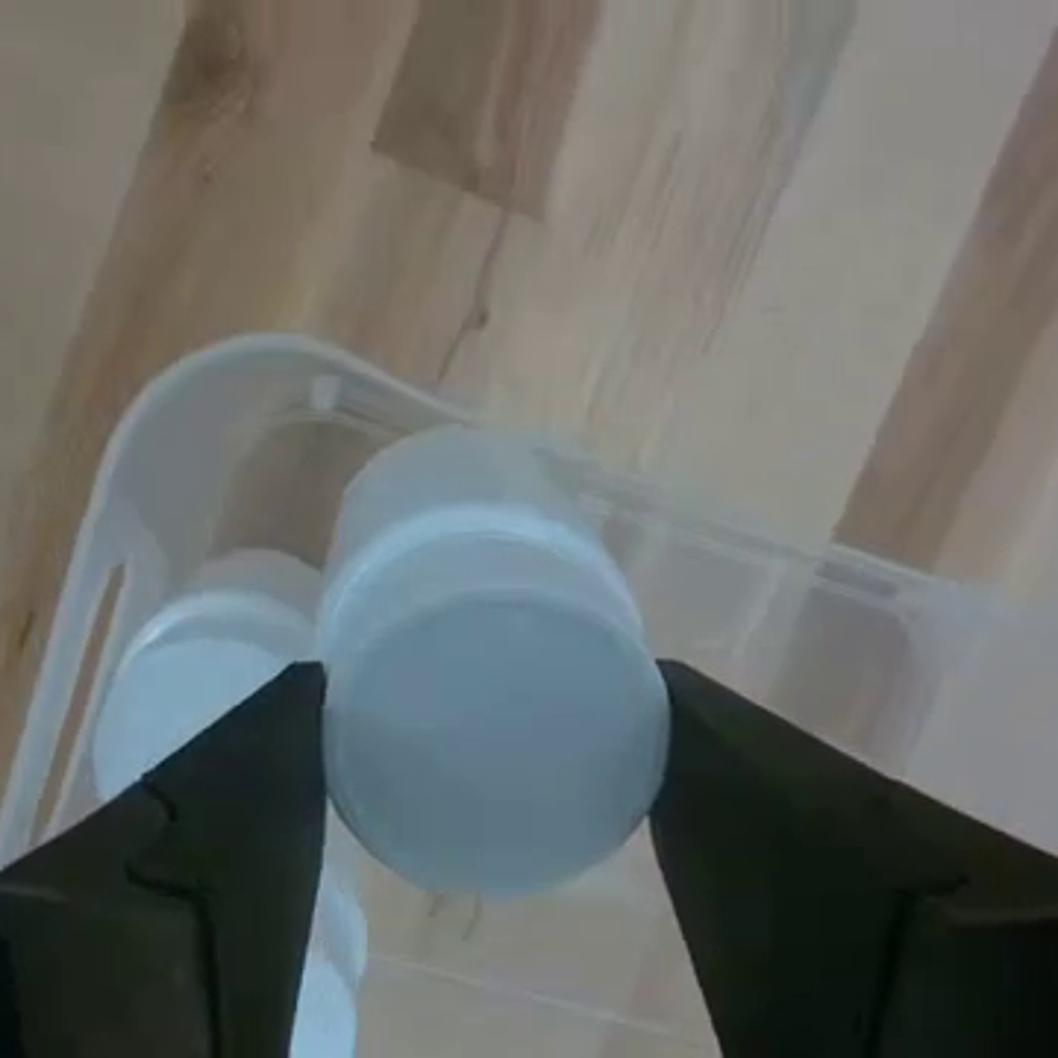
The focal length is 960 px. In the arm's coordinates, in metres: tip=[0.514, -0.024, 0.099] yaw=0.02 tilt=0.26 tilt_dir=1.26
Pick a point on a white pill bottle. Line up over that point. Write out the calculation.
White pill bottle: pixel (498, 700)
Going straight down, the gripper lands at: (482, 702)
Gap right in the picture ≈ -0.001 m
Gap up in the picture ≈ 0.004 m
Picture right, in the arm's axes = (cos(yaw), sin(yaw)) = (cos(0.02), sin(0.02)) = (1.000, 0.020)
Picture up, in the arm's axes = (-sin(yaw), cos(yaw)) = (-0.020, 1.000)
Move = gap right × picture right + gap up × picture up = -0.001 × (1.000, 0.020) + 0.004 × (-0.020, 1.000) = (-0.001, 0.004) m
Goal = tip + move = (0.514, -0.024) + (-0.001, 0.004) = (0.513, -0.020) m
Length of the move = √((-0.001)² + 0.004²) = 0.004 m
Lined up before the move (within 0.02 m)? 0.004 < 0.02, so yes
